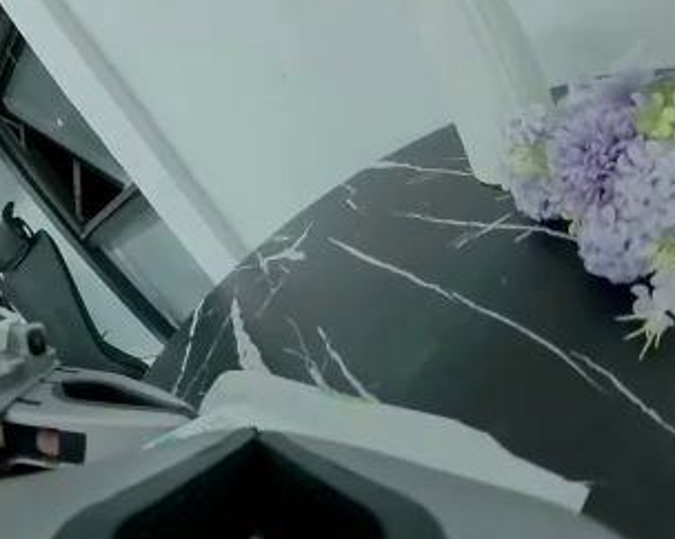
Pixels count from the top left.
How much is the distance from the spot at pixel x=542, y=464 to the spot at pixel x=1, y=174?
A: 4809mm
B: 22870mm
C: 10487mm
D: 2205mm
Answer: D
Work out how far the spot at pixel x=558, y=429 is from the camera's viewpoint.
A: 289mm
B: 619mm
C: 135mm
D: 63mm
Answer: C
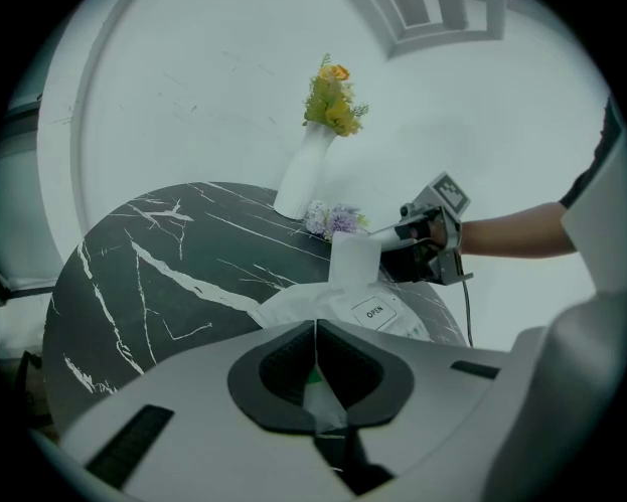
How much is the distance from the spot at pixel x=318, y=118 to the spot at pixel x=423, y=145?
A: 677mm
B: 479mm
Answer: B
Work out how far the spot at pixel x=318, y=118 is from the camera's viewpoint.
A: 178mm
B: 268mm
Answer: B
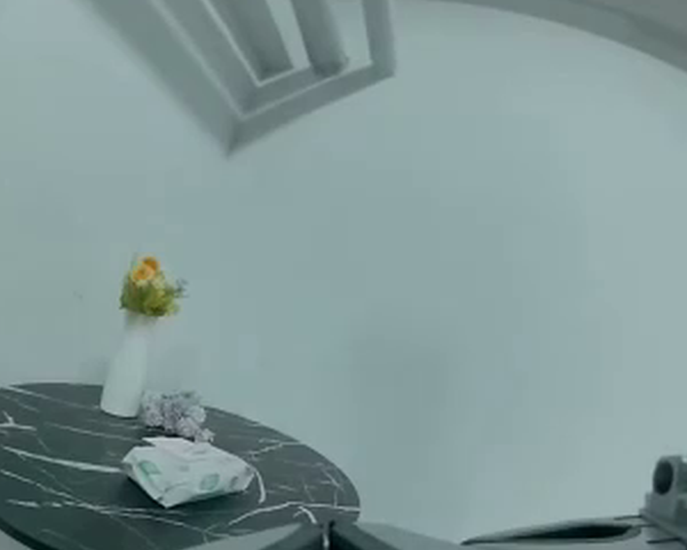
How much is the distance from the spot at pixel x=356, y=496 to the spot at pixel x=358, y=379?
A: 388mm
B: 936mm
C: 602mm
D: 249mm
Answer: A
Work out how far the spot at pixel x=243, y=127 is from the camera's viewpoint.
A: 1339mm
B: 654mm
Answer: A
